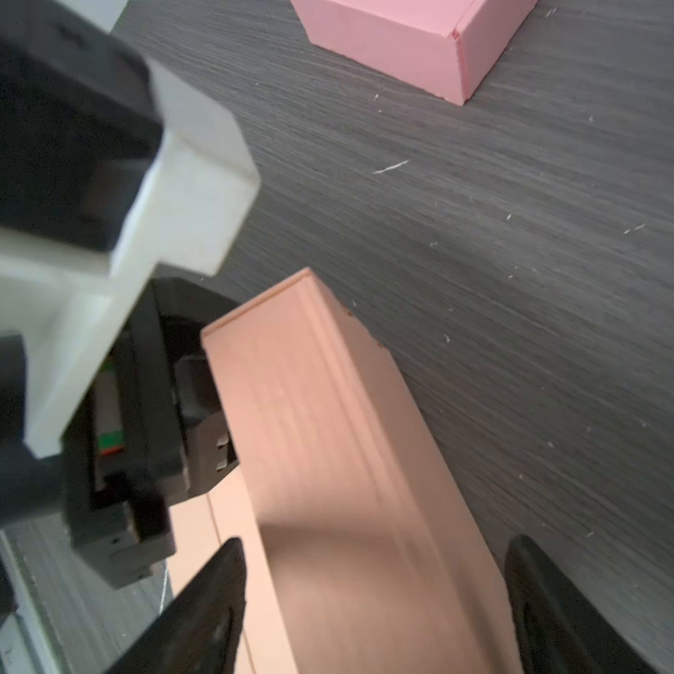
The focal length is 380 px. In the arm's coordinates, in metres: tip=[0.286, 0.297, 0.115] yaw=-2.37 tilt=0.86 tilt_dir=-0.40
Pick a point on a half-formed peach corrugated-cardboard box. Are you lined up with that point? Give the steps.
Half-formed peach corrugated-cardboard box: at (374, 588)
Going straight down, the gripper lands at: (374, 555)
Error right in the image ≈ 0.001 m
Error up in the image ≈ -0.006 m
Image right, in the arm's axes = (cos(yaw), sin(yaw)) = (cos(-2.37), sin(-2.37)) = (-0.717, -0.697)
Image up, in the arm's axes = (-sin(yaw), cos(yaw)) = (0.697, -0.717)
Move = error right × image right + error up × image up = 0.001 × (-0.717, -0.697) + (-0.006) × (0.697, -0.717) = (-0.005, 0.004) m
New position = tip + move = (0.286, 0.297) + (-0.005, 0.004) = (0.281, 0.301) m
Distance to move = √((-0.005)² + 0.004²) = 0.006 m
Lined up (within 0.02 m)? 0.006 < 0.02, so yes
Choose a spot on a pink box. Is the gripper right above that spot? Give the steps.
Pink box: at (438, 43)
Going straight down, the gripper lands at: (374, 555)
Error right in the image ≈ 0.013 m
Error up in the image ≈ 0.224 m
Image right, in the arm's axes = (cos(yaw), sin(yaw)) = (cos(-2.37), sin(-2.37)) = (-0.717, -0.697)
Image up, in the arm's axes = (-sin(yaw), cos(yaw)) = (0.697, -0.717)
Move = error right × image right + error up × image up = 0.013 × (-0.717, -0.697) + 0.224 × (0.697, -0.717) = (0.147, -0.170) m
New position = tip + move = (0.286, 0.297) + (0.147, -0.170) = (0.433, 0.127) m
Distance to move = √(0.147² + (-0.170)²) = 0.225 m
Lined up (within 0.02 m)? 0.225 ≥ 0.02, so no
